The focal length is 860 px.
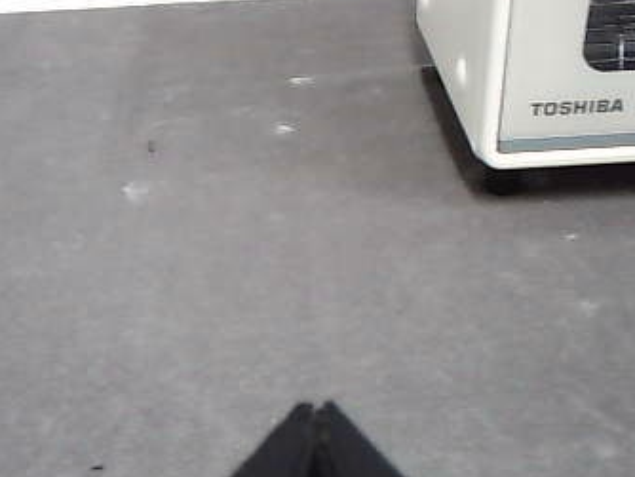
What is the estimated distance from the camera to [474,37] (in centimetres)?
40.1

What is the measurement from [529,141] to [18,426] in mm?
251

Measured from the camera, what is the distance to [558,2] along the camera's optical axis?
363 mm

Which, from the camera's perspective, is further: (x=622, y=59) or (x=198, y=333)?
(x=622, y=59)

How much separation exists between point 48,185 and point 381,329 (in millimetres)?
209

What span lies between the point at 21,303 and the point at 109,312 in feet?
0.128

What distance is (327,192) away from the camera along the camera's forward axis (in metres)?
0.438

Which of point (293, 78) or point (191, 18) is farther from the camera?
point (191, 18)

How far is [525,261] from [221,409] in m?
0.155

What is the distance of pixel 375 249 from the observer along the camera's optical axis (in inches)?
15.42

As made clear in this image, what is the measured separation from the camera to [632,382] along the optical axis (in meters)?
0.312

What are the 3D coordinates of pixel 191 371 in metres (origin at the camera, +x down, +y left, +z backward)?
(0.050, 0.047, -0.323)

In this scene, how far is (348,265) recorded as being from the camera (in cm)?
38.2

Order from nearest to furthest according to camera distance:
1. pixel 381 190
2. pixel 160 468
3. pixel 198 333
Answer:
1. pixel 160 468
2. pixel 198 333
3. pixel 381 190

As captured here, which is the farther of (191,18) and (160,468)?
(191,18)

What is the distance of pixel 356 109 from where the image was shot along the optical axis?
0.527m

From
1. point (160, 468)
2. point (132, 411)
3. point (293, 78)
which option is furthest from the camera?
point (293, 78)

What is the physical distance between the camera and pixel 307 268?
1.250ft

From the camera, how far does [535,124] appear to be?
39.5 centimetres

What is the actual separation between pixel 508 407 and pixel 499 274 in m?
0.083

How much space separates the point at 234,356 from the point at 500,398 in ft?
0.330

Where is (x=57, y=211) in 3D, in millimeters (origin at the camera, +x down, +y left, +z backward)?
(-13, 128, -427)

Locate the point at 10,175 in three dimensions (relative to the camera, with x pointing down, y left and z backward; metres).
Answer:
(-0.034, 0.164, -0.463)
